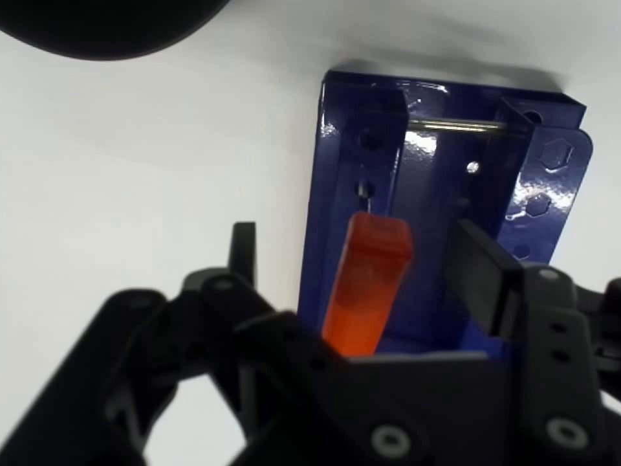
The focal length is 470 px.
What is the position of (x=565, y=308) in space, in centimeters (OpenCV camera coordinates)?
(5.6, 1.7, 10.7)

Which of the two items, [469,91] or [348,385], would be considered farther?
[469,91]

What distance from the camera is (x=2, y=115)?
1.028 ft

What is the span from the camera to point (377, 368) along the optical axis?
9.2cm

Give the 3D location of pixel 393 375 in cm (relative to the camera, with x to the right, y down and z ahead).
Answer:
(1.6, 2.7, 9.1)

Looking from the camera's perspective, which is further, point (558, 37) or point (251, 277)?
point (558, 37)

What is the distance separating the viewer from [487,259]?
14.0 centimetres

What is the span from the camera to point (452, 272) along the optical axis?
6.43 inches

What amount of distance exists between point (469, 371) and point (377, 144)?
0.175 m

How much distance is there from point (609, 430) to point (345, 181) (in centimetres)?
19.4

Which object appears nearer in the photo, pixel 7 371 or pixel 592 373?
pixel 592 373

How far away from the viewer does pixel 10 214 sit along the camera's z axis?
0.347m

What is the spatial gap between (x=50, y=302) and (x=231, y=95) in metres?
0.232

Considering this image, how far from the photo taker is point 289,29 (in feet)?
0.917

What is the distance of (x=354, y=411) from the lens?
0.071m

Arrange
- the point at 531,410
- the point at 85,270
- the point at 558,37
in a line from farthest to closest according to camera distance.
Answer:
the point at 85,270 > the point at 558,37 > the point at 531,410

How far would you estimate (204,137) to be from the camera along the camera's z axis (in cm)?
31.1

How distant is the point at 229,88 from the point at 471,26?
0.145 metres

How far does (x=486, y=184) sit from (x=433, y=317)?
0.100 meters

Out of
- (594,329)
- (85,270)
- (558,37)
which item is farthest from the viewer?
(85,270)

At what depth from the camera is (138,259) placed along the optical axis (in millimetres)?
354

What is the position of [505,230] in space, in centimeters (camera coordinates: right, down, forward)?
(10.4, -0.2, 26.0)

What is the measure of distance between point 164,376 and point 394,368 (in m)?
0.055
